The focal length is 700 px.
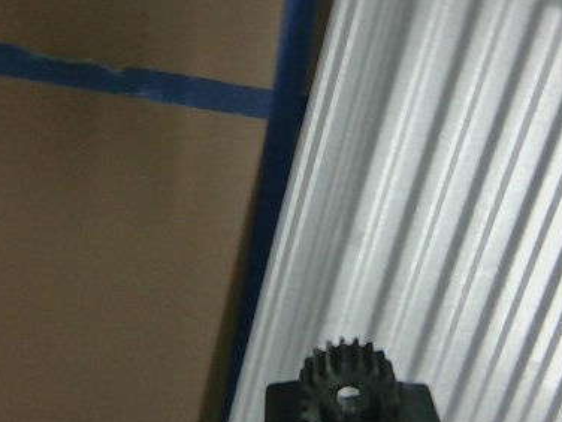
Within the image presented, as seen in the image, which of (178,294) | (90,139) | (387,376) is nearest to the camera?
(387,376)

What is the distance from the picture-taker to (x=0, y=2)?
210mm

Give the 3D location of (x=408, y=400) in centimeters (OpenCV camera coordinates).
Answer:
(2.8, 4.1, 15.2)

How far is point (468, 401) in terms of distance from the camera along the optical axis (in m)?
0.269

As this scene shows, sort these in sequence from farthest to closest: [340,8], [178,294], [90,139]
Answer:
[178,294] > [90,139] > [340,8]

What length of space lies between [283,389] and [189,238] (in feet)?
0.317

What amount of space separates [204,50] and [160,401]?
13.2 centimetres

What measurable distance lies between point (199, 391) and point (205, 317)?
1.23 inches

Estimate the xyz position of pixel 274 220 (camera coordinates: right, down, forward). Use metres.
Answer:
(-0.002, 0.003, 0.240)

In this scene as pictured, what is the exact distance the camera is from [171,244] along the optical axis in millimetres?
241

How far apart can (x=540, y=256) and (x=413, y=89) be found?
79mm

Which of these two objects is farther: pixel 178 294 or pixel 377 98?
pixel 178 294

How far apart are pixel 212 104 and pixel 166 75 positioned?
0.056 ft

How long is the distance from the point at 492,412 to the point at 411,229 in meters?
0.085

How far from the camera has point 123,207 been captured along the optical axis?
235 mm

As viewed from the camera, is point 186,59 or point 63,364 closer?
point 186,59

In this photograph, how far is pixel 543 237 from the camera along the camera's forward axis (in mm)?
246

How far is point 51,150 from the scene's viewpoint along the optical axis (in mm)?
227

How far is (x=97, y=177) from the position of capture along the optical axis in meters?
0.231

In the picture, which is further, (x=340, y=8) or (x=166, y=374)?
(x=166, y=374)

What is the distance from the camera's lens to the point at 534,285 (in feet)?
0.827

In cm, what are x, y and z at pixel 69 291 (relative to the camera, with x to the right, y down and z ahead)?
(-7.4, 2.8, 24.6)

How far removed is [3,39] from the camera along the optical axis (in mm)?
214
